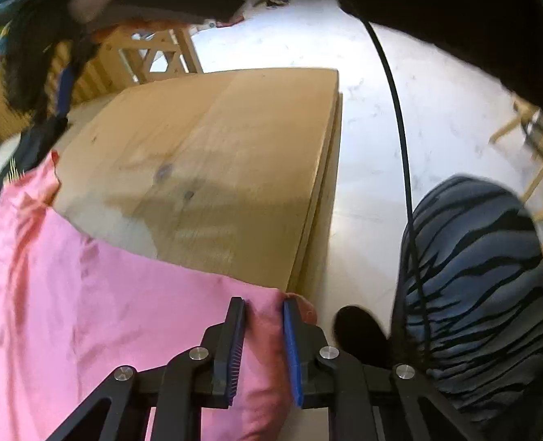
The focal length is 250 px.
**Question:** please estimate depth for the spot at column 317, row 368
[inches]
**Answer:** 3 inches

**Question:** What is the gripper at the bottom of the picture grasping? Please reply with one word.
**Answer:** Fabric

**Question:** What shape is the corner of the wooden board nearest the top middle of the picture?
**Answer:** It is slightly rounded.

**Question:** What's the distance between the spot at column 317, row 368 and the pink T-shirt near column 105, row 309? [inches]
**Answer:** 5 inches

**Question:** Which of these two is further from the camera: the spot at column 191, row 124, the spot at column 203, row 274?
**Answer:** The spot at column 191, row 124

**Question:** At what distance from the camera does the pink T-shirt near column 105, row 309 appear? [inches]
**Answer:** 5 inches

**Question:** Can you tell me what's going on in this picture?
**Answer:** A black gripper is pinching a piece of pink fabric beside a wooden surface, with a dark striped item to the right and a pale floor behind.

